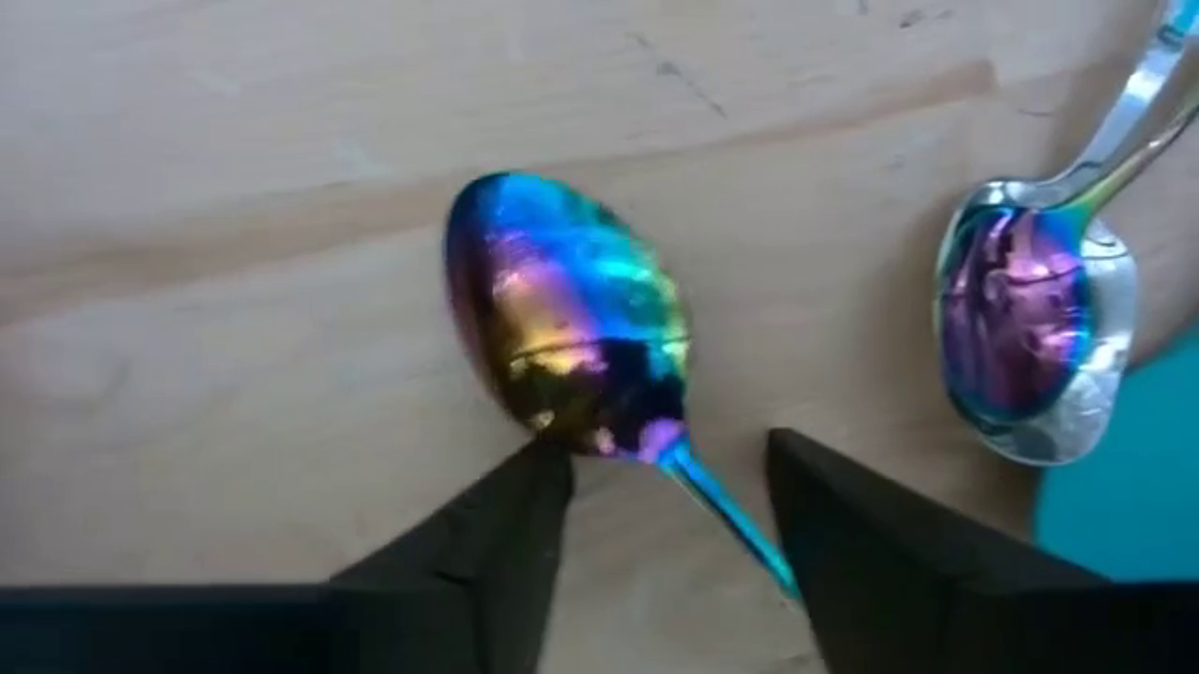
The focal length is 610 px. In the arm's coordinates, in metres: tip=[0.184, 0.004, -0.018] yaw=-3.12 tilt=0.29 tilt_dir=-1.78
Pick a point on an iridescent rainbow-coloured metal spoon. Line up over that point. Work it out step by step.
Iridescent rainbow-coloured metal spoon: at (568, 337)
Spot straight below the gripper: (660, 448)
Error right in the picture ~ -0.016 m
Error up in the picture ~ 0.020 m
Picture right, in the arm's axes = (cos(yaw), sin(yaw)) = (cos(-3.12), sin(-3.12)) = (-1.000, -0.022)
Picture up, in the arm's axes = (-sin(yaw), cos(yaw)) = (0.022, -1.000)
Move = error right * picture right + error up * picture up = -0.016 * (-1.000, -0.022) + 0.020 * (0.022, -1.000) = (0.016, -0.020) m
New position = tip + move = (0.184, 0.004) + (0.016, -0.020) = (0.200, -0.016) m
Length of the move = sqrt(0.016**2 + (-0.020)**2) = 0.026 m
Lined up before moving (within 0.02 m)? 0.026 >= 0.02, so no
